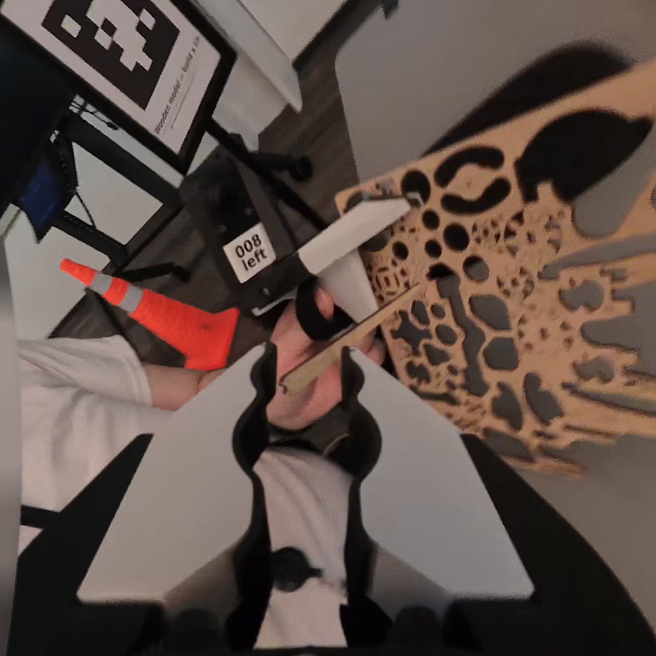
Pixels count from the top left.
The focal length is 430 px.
> So how far away from us is pixel (60, 113) in this picture (m)?
1.40 meters
> Depth reading at pixel (31, 280) (m)?
3.74 meters
> How far off is pixel (410, 506) from whoever took this picture (m)?
0.07 meters
> How far is pixel (316, 156) located from pixel (392, 132) (m)?
1.85 meters
> What's the 3D distance pixel (410, 506) to pixel (31, 280) (m)?
4.53 meters
> Relative to the camera, is pixel (392, 132) nearer than pixel (316, 156)? (yes/no)
yes
> For the log: distance between pixel (232, 389) and pixel (52, 330) (m)?
4.93 meters
> From this vantage point, how far off is pixel (232, 389) (m)?
0.11 meters
